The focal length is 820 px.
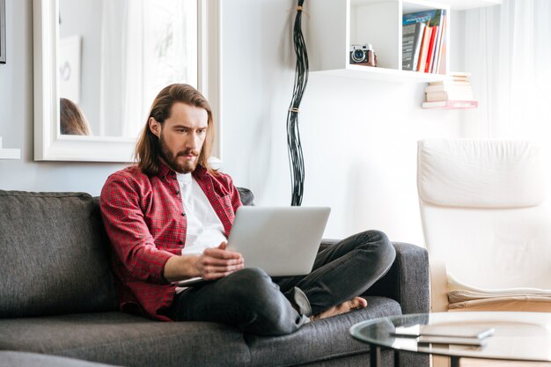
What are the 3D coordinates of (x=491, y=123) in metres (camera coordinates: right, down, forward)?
(1.12, -0.31, 4.27)

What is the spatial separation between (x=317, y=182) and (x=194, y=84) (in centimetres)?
81

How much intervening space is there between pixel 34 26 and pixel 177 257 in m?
0.97

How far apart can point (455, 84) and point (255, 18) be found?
1.23 metres

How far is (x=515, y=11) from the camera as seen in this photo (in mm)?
4102

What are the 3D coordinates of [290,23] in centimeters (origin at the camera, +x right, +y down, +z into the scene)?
(6, -68, 352)

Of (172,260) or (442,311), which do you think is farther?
(442,311)

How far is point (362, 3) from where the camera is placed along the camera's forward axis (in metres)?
3.74

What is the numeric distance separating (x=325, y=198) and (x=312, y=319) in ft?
4.26

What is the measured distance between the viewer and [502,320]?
87.5 inches

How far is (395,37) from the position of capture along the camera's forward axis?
3629 millimetres

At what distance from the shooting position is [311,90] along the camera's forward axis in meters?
3.61

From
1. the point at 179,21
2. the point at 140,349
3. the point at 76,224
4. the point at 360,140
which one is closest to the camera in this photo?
the point at 140,349

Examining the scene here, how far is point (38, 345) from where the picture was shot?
6.05 feet

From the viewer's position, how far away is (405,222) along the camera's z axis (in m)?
4.09

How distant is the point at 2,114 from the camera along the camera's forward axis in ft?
8.53

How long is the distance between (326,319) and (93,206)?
2.57ft

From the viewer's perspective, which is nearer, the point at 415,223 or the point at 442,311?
the point at 442,311

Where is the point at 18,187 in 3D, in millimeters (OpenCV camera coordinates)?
(-831, 11, 2656)

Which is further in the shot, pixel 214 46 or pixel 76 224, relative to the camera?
pixel 214 46

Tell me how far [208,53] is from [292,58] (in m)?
0.50

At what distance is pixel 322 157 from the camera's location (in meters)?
3.68

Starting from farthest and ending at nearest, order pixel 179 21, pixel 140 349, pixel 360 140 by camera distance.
pixel 360 140
pixel 179 21
pixel 140 349
